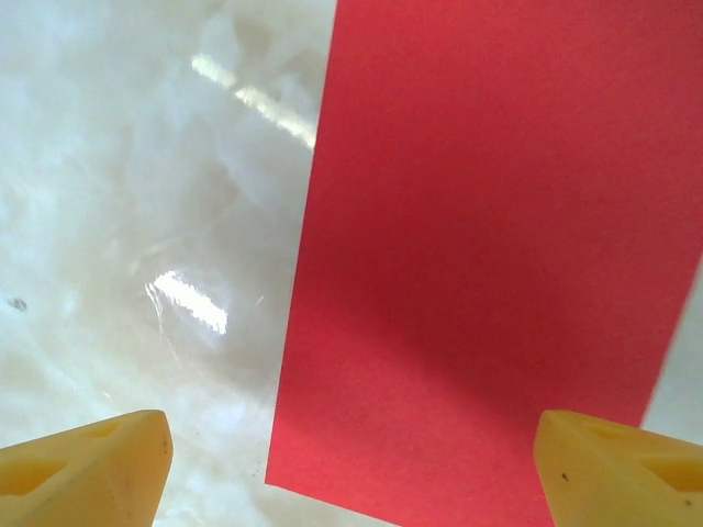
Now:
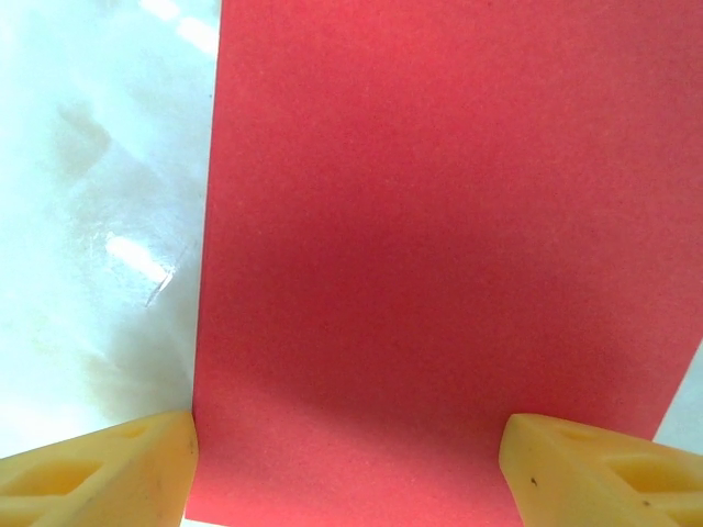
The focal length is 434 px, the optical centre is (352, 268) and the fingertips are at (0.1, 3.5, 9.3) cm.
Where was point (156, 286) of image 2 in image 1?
[258, 296]
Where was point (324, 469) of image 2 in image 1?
[383, 447]
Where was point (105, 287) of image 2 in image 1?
[223, 296]
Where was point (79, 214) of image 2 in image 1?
[211, 245]
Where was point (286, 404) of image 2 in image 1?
[354, 389]
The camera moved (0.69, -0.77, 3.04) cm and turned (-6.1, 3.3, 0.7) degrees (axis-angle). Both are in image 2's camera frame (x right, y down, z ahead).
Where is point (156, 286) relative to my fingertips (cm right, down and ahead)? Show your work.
Same point in image 1: (258, 296)
Lens distortion: small
With the camera's turn undone = (258, 296) rotated by (6.1, -3.3, -0.7) degrees = (232, 251)
Parallax in x = 232 - 156 = 76 px
Pixels from centre = 232 - 352 = -120 px
Depth = (focal length × move right - pixels from centre × move ahead) / parallax = (434 × 0.69 - (-120) × 3.04) / 76 = (299.46 - (-364.8)) / 76 = 664.26 / 76 = 8.7 cm
Right of the camera = (x - centre x) × depth / focal length = (156 - 352) × 8.7 / 434 = -3.9 cm
Down from the camera = (y - centre y) × depth / focal length = (286 - 268) × 8.7 / 434 = 0.4 cm
From the fingertips = (right, down, depth) - fingertips = (-3.9, 0.4, 8.7) - (0.1, 3.5, 9.3) = (-4.0, -3.1, -0.6) cm
Between the fingers? no
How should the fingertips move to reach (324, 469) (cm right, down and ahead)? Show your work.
Same point in image 1: (383, 447)
Lens distortion: small
With the camera's turn undone = (383, 447) rotated by (6.1, -3.3, -0.7) degrees = (359, 394)
Parallax in y = 394 - 469 = -75 px
Pixels from centre = 394 - 268 = 126 px
Depth = (focal length × move down - pixels from centre × move ahead) / parallax = (434 × (-0.77) - 126 × 3.04) / (-75) = (-334.18 - 383.04) / (-75) = -717.22 / (-75) = 9.6 cm
Right of the camera = (x - centre x) × depth / focal length = (324 - 352) × 9.6 / 434 = -0.6 cm
Down from the camera = (y - centre y) × depth / focal length = (469 - 268) × 9.6 / 434 = 4.4 cm
From the fingertips = (right, down, depth) - fingertips = (-0.6, 4.4, 9.6) - (0.1, 3.5, 9.3) = (-0.7, 0.9, 0.3) cm
Between the fingers? yes
